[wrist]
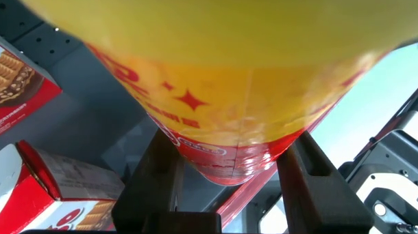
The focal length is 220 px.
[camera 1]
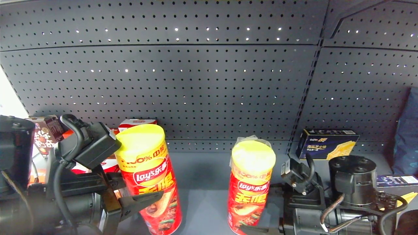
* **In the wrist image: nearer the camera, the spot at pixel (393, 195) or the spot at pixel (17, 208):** the spot at pixel (17, 208)
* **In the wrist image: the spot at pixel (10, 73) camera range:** 227 millimetres
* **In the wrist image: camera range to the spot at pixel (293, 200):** 82 millimetres
